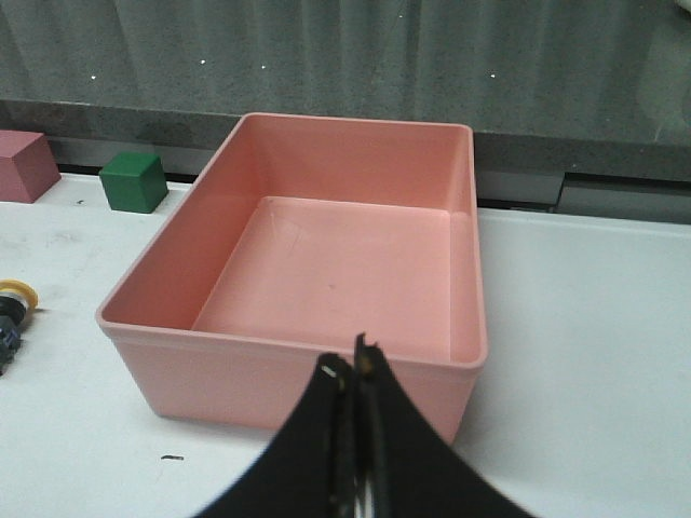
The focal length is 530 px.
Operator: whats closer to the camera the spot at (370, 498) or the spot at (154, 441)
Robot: Pretty sure it's the spot at (370, 498).
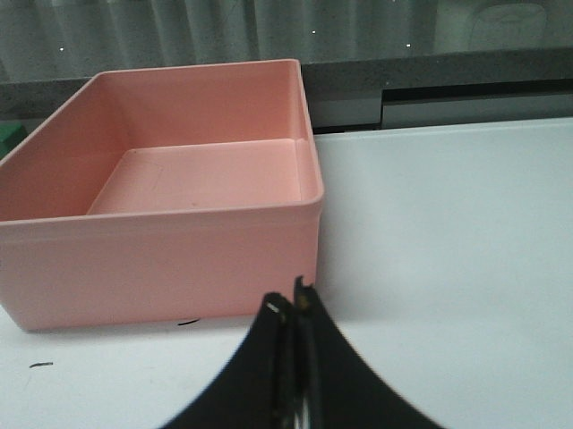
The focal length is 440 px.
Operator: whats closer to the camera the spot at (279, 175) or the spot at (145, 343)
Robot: Pretty sure it's the spot at (145, 343).
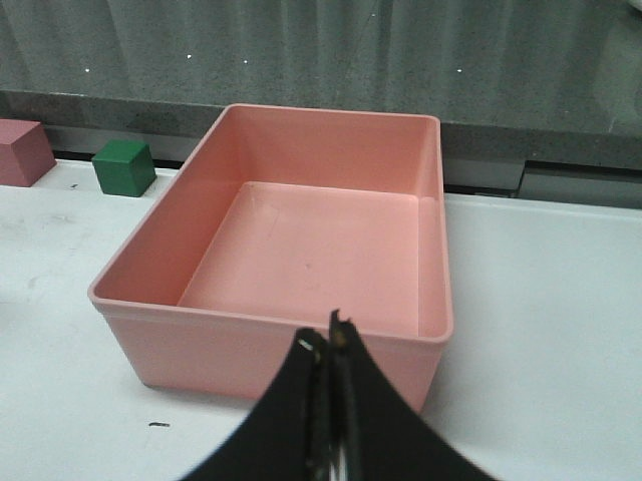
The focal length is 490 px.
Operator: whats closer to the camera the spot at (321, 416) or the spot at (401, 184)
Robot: Pretty sure it's the spot at (321, 416).
